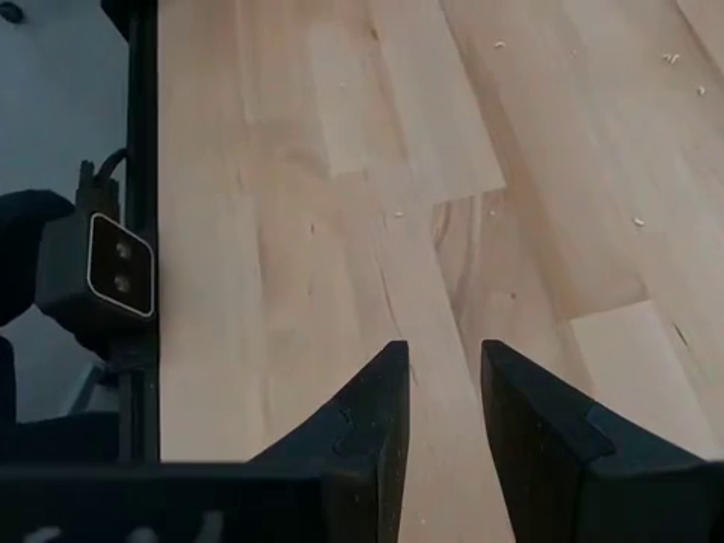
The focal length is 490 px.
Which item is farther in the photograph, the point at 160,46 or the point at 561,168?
the point at 160,46

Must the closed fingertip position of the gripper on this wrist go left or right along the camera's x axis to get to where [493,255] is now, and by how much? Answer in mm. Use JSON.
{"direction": "right", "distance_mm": 47}

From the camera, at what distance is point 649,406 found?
20.1 cm

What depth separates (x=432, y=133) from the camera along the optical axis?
0.921 feet

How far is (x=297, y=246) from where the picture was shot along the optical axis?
26.7cm

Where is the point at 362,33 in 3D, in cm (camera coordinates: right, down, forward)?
(0.1, -15.7, 32.4)

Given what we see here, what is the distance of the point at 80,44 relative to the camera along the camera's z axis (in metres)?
1.691

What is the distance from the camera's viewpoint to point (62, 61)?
1.675m

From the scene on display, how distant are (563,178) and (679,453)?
219mm

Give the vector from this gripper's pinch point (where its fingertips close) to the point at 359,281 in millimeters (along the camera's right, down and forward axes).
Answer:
(-20, -14, 144)

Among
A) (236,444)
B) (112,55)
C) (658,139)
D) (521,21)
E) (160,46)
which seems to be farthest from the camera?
(112,55)

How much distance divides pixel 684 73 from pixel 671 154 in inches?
2.33

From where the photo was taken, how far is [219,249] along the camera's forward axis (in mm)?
275

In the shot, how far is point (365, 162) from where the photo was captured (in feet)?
0.921

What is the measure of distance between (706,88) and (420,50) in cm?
16.9

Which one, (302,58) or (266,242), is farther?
(302,58)

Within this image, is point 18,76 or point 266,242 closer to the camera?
point 266,242

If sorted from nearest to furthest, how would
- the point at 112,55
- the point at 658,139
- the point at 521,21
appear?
the point at 658,139 → the point at 521,21 → the point at 112,55

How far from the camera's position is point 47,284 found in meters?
0.221

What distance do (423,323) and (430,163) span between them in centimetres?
9.4

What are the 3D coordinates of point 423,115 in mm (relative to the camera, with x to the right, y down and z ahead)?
(37, -92, 287)

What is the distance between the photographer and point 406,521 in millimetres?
202

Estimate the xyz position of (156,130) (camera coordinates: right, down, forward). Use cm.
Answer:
(-12.9, -8.9, 32.1)

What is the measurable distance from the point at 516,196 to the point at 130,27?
0.305m

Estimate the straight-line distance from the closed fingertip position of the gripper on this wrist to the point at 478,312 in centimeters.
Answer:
13.0

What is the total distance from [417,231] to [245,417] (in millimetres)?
124

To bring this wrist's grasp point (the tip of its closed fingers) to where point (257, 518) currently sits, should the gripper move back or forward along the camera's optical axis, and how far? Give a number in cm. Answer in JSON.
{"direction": "back", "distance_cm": 7.1}
